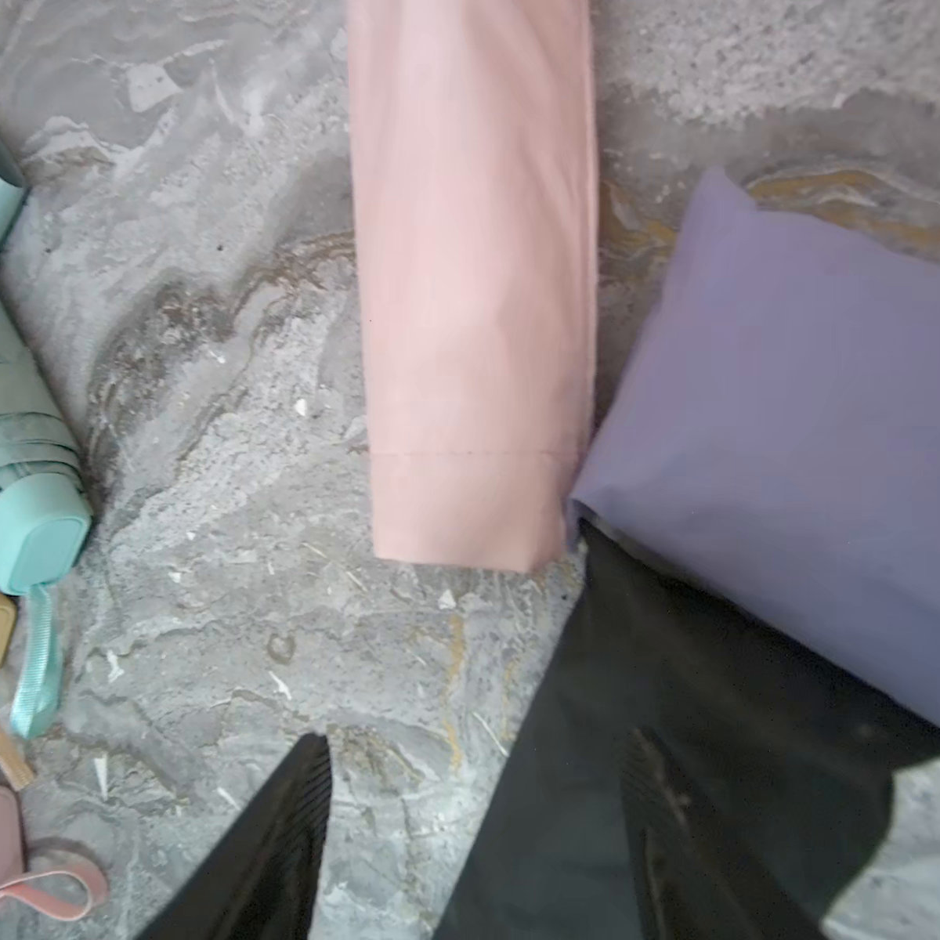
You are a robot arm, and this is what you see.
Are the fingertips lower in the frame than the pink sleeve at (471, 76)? Yes.
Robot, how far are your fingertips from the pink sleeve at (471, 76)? 139 mm.
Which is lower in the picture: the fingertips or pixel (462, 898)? Pixel (462, 898).
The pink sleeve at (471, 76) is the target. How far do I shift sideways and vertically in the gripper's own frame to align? Left 4 mm, up 109 mm.
